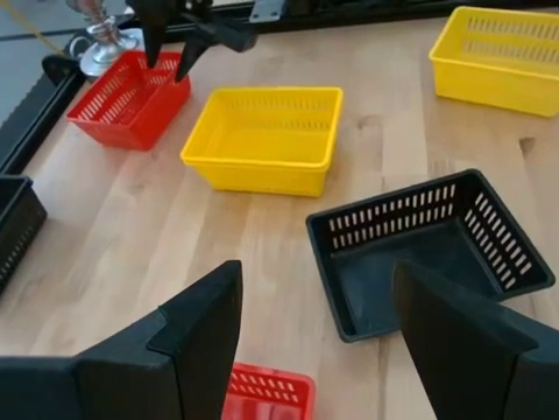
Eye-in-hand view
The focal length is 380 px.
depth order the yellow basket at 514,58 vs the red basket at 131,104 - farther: red basket
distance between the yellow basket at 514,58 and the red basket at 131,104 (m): 0.524
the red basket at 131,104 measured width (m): 0.164
